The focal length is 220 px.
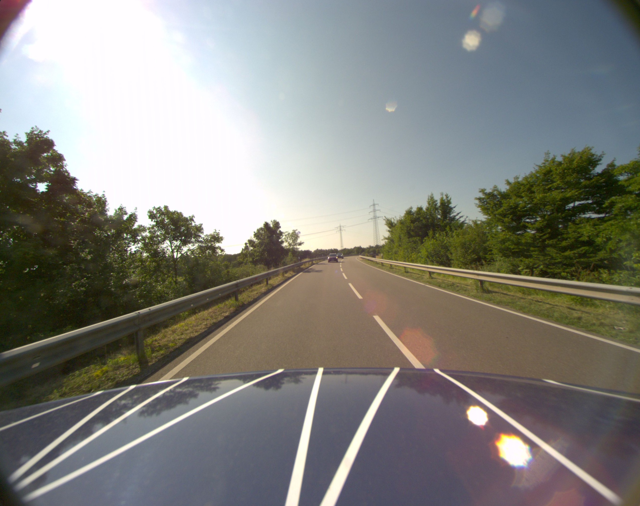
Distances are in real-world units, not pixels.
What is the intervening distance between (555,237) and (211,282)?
48.9 feet

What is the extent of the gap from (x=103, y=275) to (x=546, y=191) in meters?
15.9

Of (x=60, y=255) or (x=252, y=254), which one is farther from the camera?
(x=252, y=254)

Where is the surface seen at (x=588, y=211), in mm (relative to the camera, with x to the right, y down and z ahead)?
(10283, -1692, 8644)

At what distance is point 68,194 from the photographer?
568 centimetres

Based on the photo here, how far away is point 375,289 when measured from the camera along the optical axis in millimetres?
10121

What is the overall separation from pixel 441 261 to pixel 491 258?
152 inches

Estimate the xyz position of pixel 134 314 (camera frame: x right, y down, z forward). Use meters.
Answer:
(-4.78, 1.50, 5.76)

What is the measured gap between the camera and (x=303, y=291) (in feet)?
33.3

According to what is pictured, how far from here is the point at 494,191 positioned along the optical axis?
10.9m

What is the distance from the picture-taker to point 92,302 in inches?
206

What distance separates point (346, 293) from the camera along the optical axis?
9.39m

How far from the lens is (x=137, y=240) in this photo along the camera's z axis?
838cm

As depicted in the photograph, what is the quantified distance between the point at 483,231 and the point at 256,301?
13.4 m

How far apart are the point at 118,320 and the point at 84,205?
5018 mm

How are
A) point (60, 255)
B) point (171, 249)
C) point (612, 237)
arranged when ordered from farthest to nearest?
point (171, 249) → point (612, 237) → point (60, 255)

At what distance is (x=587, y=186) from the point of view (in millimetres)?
8126

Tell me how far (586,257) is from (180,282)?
51.4 ft

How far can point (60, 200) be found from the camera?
5.72 meters

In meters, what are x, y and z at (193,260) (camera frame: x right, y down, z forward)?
(-6.28, 0.24, 11.03)

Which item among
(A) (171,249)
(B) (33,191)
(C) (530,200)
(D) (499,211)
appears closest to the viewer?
(B) (33,191)

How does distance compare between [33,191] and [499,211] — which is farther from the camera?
[499,211]
